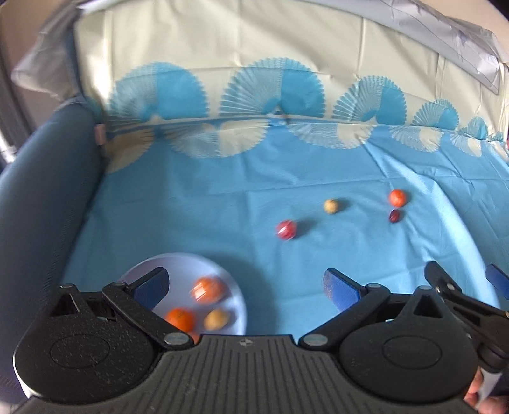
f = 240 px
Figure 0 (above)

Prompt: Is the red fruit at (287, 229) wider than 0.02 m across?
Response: Yes.

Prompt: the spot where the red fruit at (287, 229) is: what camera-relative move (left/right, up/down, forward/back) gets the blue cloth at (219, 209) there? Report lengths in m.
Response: right: 0.112, down: 0.032, back: 0.055

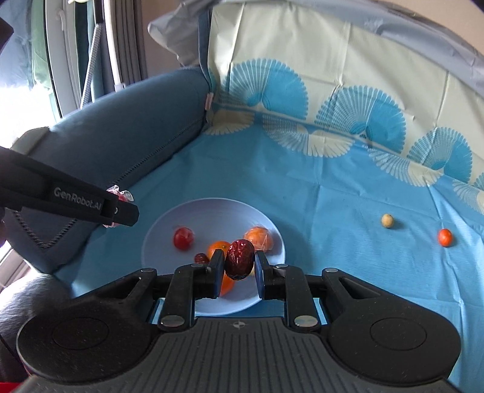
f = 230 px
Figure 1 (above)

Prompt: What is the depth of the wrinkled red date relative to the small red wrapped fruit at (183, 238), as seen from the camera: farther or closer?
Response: closer

